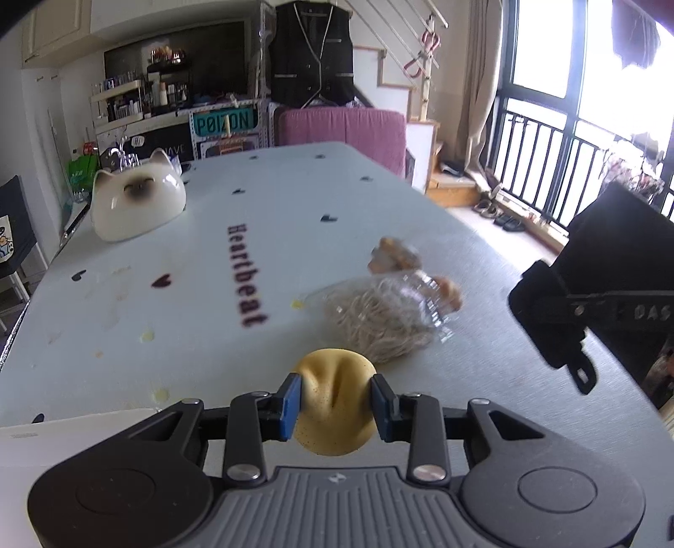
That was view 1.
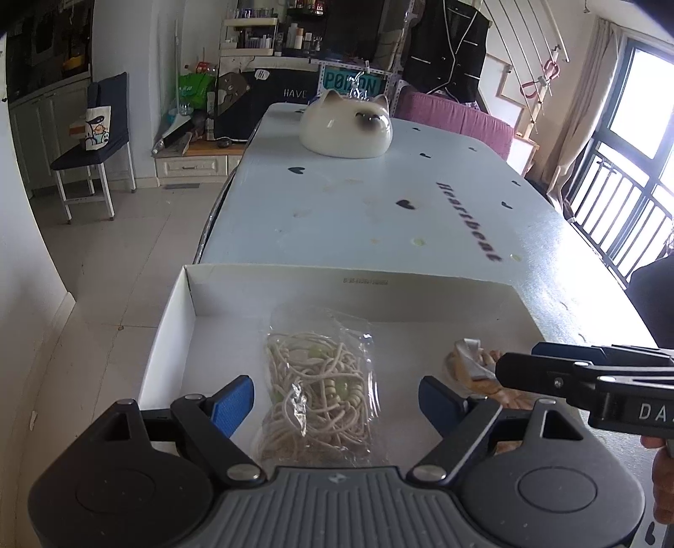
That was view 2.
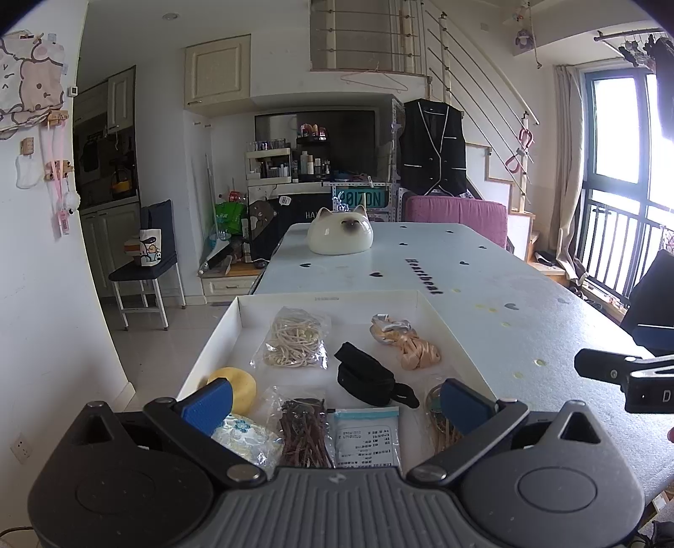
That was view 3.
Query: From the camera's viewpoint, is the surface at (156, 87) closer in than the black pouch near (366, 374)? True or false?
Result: false
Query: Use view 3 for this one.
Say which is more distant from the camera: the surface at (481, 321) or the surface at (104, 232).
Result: the surface at (104, 232)
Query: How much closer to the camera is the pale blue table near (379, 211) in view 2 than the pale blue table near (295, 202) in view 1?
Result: 10.6 cm
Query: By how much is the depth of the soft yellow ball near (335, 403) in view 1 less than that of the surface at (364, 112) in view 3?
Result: 200.3 cm
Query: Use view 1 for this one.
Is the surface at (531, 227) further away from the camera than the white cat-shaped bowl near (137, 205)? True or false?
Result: true
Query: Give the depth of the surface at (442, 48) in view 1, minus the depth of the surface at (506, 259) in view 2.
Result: 143.7 cm
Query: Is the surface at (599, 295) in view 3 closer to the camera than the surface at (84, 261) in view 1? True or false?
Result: false
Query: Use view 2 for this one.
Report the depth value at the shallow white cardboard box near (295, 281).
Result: 22.1 cm
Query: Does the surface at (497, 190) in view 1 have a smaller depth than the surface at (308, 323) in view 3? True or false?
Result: false
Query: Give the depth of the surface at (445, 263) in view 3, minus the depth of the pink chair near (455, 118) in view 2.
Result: -73.0 cm
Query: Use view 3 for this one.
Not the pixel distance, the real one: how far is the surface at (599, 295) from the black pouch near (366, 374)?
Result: 289.3 cm
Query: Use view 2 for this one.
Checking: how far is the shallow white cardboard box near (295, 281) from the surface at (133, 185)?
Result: 207.5 cm
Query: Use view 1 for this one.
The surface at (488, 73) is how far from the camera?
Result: 183.1 cm
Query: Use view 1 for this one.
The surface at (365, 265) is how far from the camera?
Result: 36.6 cm
